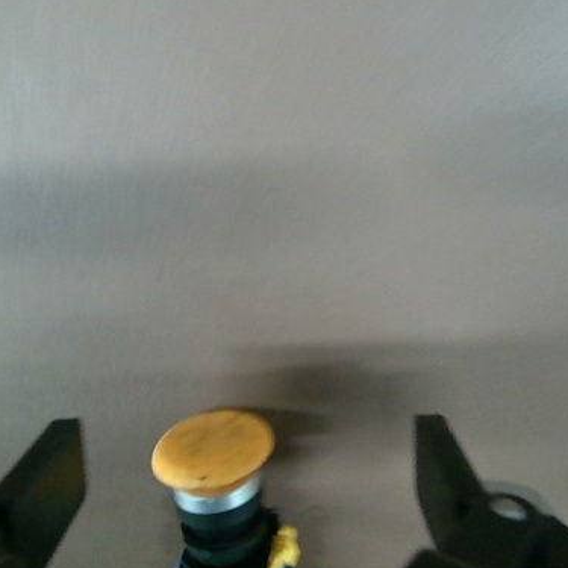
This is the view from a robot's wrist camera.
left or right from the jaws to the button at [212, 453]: Left.
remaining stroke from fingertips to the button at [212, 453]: 0.6 in.
